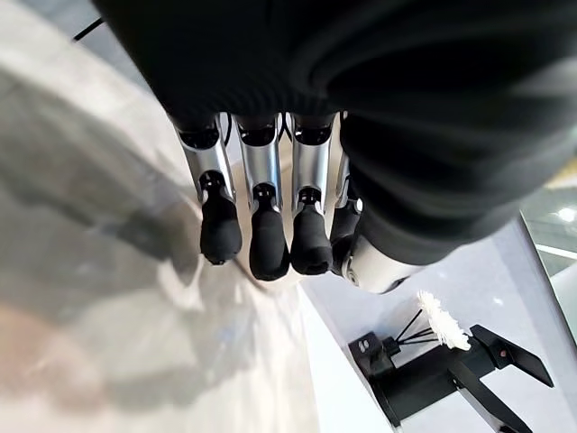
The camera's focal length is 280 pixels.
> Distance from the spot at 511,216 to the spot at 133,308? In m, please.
0.126
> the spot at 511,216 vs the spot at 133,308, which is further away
spot at 133,308
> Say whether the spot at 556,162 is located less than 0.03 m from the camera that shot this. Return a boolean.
False
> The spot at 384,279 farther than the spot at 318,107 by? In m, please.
0.042
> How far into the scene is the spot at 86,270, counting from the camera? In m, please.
0.099
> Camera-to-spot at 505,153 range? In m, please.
0.048
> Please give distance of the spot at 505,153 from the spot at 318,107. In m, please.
0.040
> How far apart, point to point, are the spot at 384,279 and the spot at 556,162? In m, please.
0.067
